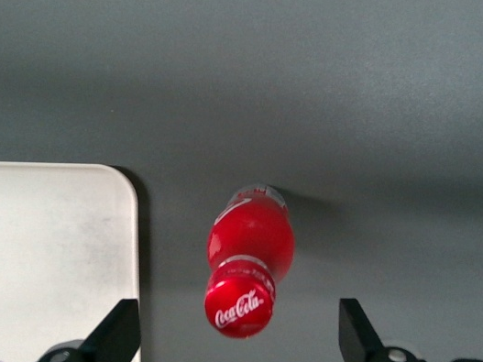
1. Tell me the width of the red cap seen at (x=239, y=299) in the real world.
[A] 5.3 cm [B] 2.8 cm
B
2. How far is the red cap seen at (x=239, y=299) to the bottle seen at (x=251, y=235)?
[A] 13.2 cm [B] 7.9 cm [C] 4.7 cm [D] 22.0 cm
C
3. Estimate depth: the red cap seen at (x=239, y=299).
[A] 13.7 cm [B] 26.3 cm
A
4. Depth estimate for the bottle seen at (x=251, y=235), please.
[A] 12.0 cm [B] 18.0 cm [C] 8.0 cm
B
